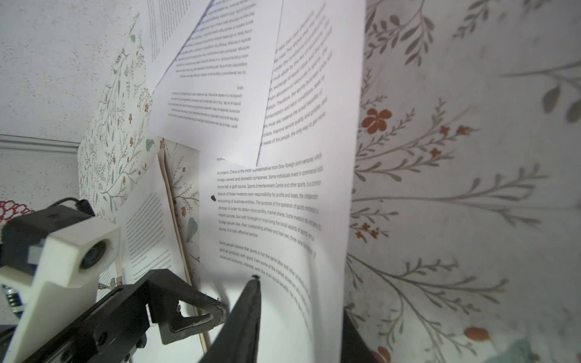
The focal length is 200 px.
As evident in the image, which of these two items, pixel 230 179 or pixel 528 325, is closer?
pixel 528 325

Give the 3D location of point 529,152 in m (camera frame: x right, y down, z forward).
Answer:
(0.095, -0.009, 0.080)

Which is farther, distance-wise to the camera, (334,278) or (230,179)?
(230,179)

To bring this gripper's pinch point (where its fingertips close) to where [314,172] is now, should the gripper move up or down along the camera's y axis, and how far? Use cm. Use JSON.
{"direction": "up", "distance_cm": 5.3}

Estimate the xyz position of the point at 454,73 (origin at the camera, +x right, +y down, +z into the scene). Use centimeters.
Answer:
(7.7, -4.5, 9.4)

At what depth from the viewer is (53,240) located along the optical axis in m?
0.11

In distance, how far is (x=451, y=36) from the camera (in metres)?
0.10

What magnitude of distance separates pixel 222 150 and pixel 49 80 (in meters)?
0.59

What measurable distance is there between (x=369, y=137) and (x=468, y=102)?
44mm

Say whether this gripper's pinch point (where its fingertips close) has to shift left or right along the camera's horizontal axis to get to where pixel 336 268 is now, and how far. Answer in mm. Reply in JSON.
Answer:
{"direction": "right", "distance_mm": 31}

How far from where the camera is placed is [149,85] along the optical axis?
30.5 cm

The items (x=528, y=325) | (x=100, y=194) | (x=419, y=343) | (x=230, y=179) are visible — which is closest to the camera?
(x=528, y=325)

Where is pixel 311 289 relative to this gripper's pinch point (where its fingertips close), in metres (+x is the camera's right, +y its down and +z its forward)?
(0.016, 0.021, 0.043)

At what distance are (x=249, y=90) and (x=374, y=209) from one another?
135mm

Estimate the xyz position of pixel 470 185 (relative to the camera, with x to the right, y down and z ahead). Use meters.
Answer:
(0.081, 0.004, 0.091)

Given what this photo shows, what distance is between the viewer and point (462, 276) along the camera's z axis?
0.09 m

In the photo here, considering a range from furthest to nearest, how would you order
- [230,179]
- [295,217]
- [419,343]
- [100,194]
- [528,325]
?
[100,194], [230,179], [295,217], [419,343], [528,325]

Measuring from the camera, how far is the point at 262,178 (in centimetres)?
16.6

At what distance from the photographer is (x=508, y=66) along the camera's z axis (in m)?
0.08

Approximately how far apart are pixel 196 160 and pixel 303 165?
0.14m

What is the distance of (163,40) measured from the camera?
0.28 meters

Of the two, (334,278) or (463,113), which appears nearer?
(463,113)

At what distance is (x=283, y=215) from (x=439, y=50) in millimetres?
127

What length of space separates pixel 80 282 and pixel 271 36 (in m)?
0.20

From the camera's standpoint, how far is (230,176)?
191 millimetres

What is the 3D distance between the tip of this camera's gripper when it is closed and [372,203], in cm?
6.4

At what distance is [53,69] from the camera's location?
1.470 ft
